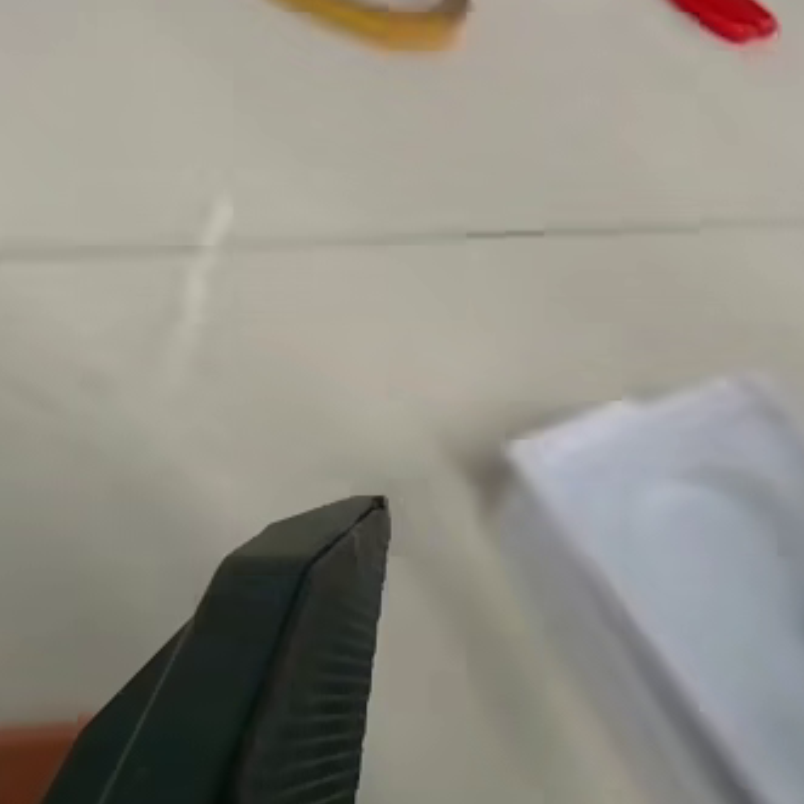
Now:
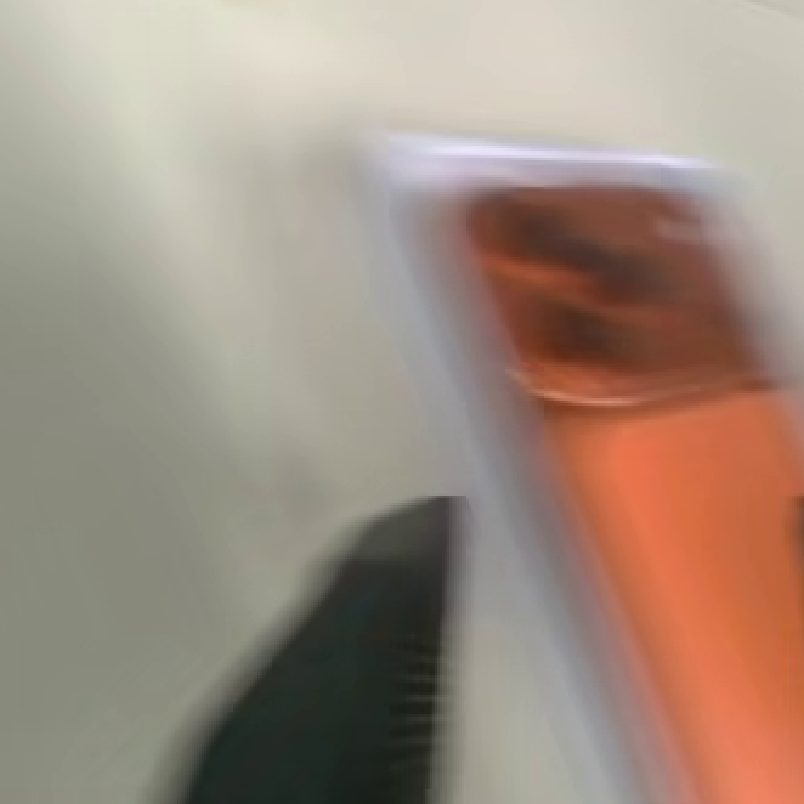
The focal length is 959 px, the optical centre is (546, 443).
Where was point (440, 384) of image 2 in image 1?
hidden
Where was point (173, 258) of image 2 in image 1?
out of view
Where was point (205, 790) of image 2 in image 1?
on the gripper
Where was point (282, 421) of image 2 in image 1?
out of view
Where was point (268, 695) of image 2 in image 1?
on the gripper
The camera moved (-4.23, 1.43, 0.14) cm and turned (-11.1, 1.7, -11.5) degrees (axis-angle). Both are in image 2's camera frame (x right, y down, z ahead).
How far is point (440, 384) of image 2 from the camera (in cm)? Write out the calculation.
Same point in image 1: hidden, so can't triangulate
Depth by eye ≈ 16.5 cm
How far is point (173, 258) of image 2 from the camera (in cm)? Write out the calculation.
Same point in image 1: out of view, so can't triangulate
Depth by eye ≈ 14.3 cm
